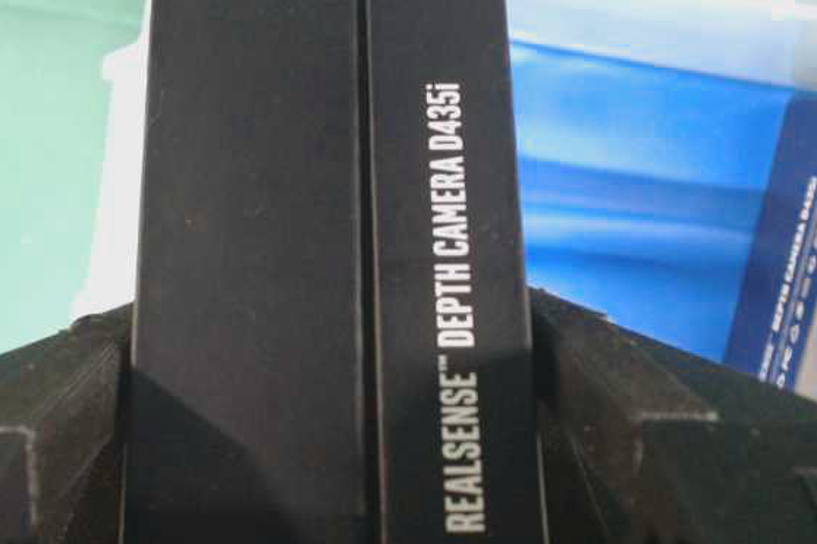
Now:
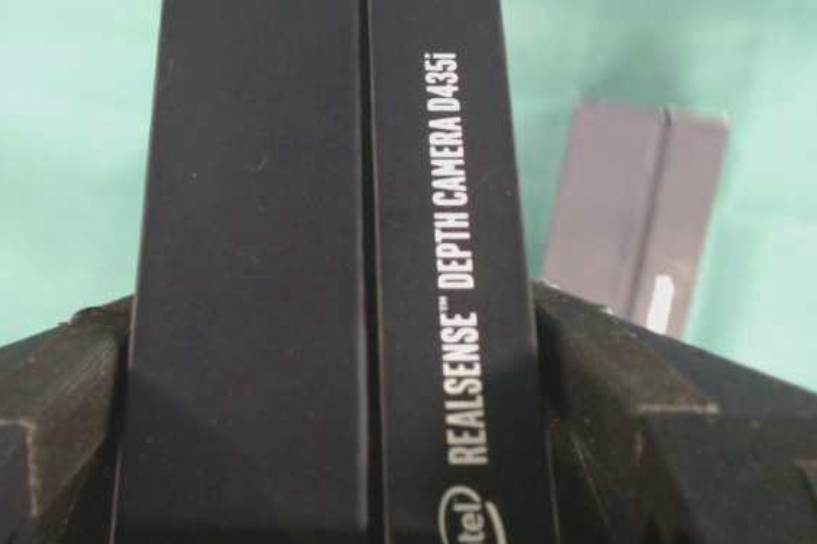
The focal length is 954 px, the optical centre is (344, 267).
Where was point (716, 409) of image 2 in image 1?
on the gripper
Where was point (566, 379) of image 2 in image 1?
on the gripper
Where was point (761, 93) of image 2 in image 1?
hidden
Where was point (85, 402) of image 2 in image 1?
on the gripper
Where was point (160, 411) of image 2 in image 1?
moved
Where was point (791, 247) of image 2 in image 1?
out of view
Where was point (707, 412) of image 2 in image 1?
on the gripper
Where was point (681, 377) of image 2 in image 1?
on the gripper
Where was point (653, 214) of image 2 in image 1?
out of view
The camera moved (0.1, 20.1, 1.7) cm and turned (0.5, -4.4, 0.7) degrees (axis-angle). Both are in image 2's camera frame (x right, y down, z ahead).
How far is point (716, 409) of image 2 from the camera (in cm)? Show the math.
In image 1: it moves with the camera, so can't triangulate
Depth ≈ 10.0 cm
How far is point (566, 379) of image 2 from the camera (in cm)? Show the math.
In image 1: it moves with the camera, so can't triangulate
Depth ≈ 12.5 cm
